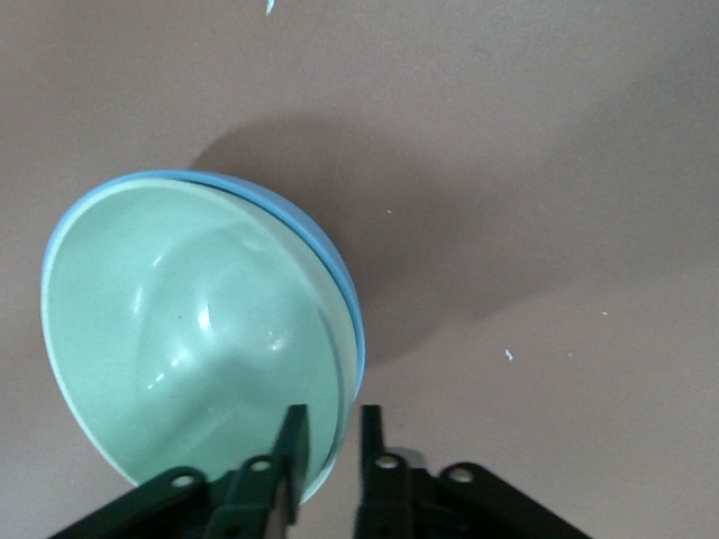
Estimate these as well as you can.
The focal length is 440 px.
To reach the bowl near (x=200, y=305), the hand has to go left.
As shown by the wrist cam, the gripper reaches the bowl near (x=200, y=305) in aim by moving up.
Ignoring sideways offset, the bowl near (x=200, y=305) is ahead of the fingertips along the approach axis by 4.7cm.
